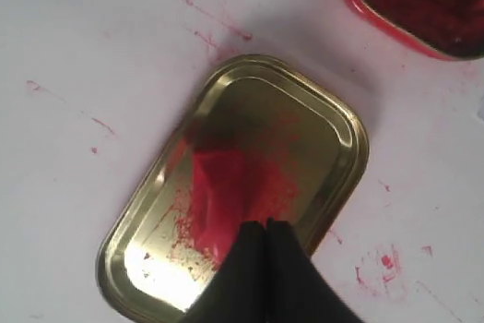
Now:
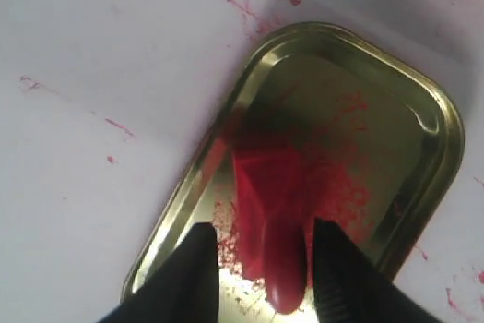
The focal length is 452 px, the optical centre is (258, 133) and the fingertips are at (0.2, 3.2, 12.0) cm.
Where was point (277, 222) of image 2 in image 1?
[225, 207]
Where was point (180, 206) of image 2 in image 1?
[147, 190]
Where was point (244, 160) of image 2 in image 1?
[201, 157]
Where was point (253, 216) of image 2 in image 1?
[205, 201]
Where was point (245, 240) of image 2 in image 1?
[198, 220]
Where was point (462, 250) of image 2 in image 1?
[368, 237]
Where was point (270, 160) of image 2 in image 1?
[222, 158]
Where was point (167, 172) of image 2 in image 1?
[138, 162]
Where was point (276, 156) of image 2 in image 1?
[224, 153]
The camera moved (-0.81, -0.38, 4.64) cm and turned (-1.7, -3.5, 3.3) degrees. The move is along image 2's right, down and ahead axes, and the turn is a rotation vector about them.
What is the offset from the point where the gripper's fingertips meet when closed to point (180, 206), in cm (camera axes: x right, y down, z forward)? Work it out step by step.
Same point in image 1: (147, 190)
Lens distortion: small
Without the rotation = (147, 190) rotated by (1.7, 3.5, -3.3) degrees = (179, 181)
Parallax in y = 181 - 206 = -25 px
Pixels from centre = 181 - 133 = 48 px
Depth = (focal length · move down - pixels from centre · move ahead) / parallax = (452 · (-0.38) - 48 · 4.64) / (-25) = (-171.76 - 222.72) / (-25) = -394.48 / (-25) = 15.8 cm
Right of the camera = (x - centre x) · depth / focal length = (180 - 258) · 15.8 / 452 = -2.7 cm
Down from the camera = (y - centre y) · depth / focal length = (206 - 133) · 15.8 / 452 = 2.6 cm
Offset = (right, down, depth) - fingertips = (-2.7, 2.6, 15.8) - (0.2, 3.2, 12.0) = (-2.9, -0.6, 3.8) cm
Would the fingertips close on that exact spot? no
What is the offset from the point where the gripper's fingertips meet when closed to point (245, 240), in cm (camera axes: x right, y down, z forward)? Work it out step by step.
Same point in image 1: (198, 220)
Lens distortion: small
Without the rotation = (198, 220) rotated by (1.7, 3.5, -3.3) degrees = (231, 208)
Parallax in y = 208 - 240 = -32 px
Pixels from centre = 208 - 133 = 75 px
Depth = (focal length · move down - pixels from centre · move ahead) / parallax = (452 · (-0.38) - 75 · 4.64) / (-32) = (-171.76 - 348) / (-32) = -519.76 / (-32) = 16.2 cm
Right of the camera = (x - centre x) · depth / focal length = (245 - 258) · 16.2 / 452 = -0.5 cm
Down from the camera = (y - centre y) · depth / focal length = (240 - 133) · 16.2 / 452 = 3.8 cm
Offset = (right, down, depth) - fingertips = (-0.5, 3.8, 16.2) - (0.2, 3.2, 12.0) = (-0.7, 0.6, 4.2) cm
Would the fingertips close on that exact spot? no
